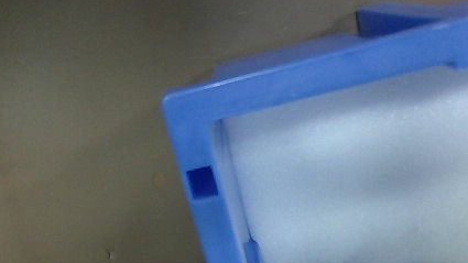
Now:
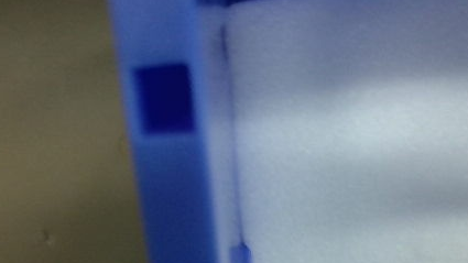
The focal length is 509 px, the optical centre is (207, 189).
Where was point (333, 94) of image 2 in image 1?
[296, 129]
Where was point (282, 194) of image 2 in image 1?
[272, 201]
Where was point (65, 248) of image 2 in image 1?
[123, 261]
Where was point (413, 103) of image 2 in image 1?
[352, 128]
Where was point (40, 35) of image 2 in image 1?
[89, 117]
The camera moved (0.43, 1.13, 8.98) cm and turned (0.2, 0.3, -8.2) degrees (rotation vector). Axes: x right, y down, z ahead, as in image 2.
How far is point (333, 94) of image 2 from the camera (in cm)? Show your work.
In image 1: (296, 129)
Lens distortion: small
With the camera's turn undone = (296, 129) rotated by (-0.2, -0.3, 8.2) degrees = (301, 144)
Parallax in y = 144 - 94 = 50 px
Pixels from centre = 144 - 189 = -45 px
Depth = (focal length * move down - pixels from centre * move ahead) / parallax = (509 * 1.13 - (-45) * 8.98) / 50 = (575.17 - (-404.1)) / 50 = 979.27 / 50 = 19.6 cm
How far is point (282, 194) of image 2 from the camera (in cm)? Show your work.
In image 1: (272, 201)
Lens distortion: small
With the camera's turn undone = (272, 201) rotated by (-0.2, -0.3, 8.2) degrees = (267, 212)
Parallax in y = 212 - 194 = 18 px
Pixels from centre = 212 - 189 = 23 px
Depth = (focal length * move down - pixels from centre * move ahead) / parallax = (509 * 1.13 - 23 * 8.98) / 18 = (575.17 - 206.54) / 18 = 368.63 / 18 = 20.5 cm
